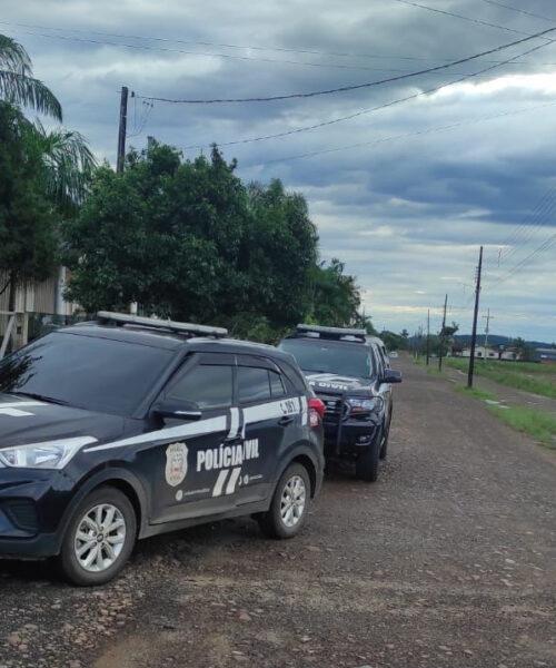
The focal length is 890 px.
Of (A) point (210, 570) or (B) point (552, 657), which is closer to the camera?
(B) point (552, 657)

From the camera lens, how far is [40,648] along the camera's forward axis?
4719 mm

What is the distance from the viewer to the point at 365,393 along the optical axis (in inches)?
452

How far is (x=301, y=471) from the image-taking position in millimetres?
8125

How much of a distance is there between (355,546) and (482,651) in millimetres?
2631

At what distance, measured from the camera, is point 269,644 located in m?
5.09

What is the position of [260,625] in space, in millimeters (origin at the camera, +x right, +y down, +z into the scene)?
(-105, 1774, 5402)

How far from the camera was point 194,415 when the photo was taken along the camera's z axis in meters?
6.29

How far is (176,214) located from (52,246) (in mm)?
3000

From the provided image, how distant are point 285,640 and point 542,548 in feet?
13.1

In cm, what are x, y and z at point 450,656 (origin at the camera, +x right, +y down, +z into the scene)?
(100, 187, 513)

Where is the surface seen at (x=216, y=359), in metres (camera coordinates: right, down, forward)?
(-0.51, 0.21, 7.30)

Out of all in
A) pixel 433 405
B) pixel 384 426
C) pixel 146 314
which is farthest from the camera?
pixel 433 405

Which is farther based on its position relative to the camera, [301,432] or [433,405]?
[433,405]

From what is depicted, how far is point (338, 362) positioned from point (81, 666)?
28.2 ft

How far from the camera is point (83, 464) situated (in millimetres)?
5633

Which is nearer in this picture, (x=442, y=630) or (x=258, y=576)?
(x=442, y=630)

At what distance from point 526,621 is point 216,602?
2.08m

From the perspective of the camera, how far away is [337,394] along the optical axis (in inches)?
447

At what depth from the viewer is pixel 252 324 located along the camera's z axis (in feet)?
70.6

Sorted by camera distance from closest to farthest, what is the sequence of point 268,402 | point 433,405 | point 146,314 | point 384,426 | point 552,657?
point 552,657, point 268,402, point 384,426, point 146,314, point 433,405

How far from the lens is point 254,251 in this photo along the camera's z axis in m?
19.0

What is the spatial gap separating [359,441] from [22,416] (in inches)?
240
